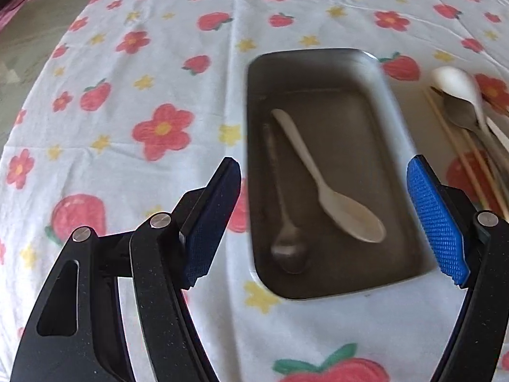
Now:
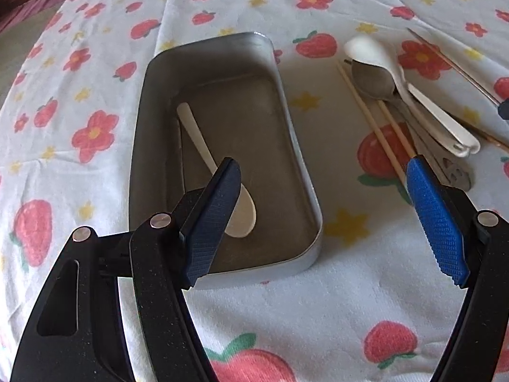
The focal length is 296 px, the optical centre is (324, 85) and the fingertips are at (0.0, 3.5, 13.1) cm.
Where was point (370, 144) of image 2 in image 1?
[456, 168]
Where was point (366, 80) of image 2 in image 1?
[453, 110]
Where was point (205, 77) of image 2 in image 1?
[294, 85]
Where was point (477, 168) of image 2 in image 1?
out of view
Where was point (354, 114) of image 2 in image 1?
[440, 140]
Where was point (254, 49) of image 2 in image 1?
[355, 66]
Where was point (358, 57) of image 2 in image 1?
[449, 89]
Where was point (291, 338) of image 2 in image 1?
[388, 345]
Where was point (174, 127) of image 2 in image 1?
[264, 134]
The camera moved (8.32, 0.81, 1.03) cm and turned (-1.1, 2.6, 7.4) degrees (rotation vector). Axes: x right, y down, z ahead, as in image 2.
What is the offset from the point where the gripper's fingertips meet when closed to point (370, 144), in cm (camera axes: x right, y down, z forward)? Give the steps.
Same point in image 1: (456, 168)
Lens distortion: too large to triangulate
Depth ≈ 25.2 cm
Right of the camera = (x − centre x) × depth / focal length = (370 − 324) × 25.2 / 296 = 3.9 cm
Down from the camera = (y − centre y) × depth / focal length = (144 − 85) × 25.2 / 296 = 5.0 cm
From the fingertips = (right, down, depth) − fingertips = (3.9, 5.0, 25.2) − (0.0, 3.5, 13.1) = (3.9, 1.5, 12.1) cm
Between the fingers? no
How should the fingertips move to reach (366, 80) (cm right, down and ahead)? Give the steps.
Same point in image 1: (453, 110)
Lens distortion: too large to triangulate
Depth ≈ 28.3 cm
Right of the camera = (x − centre x) × depth / focal length = (366 − 324) × 28.3 / 296 = 4.0 cm
Down from the camera = (y − centre y) × depth / focal length = (80 − 85) × 28.3 / 296 = -0.5 cm
From the fingertips = (right, down, depth) − fingertips = (4.0, -0.5, 28.3) − (0.0, 3.5, 13.1) = (4.0, -4.0, 15.2) cm
Between the fingers? no
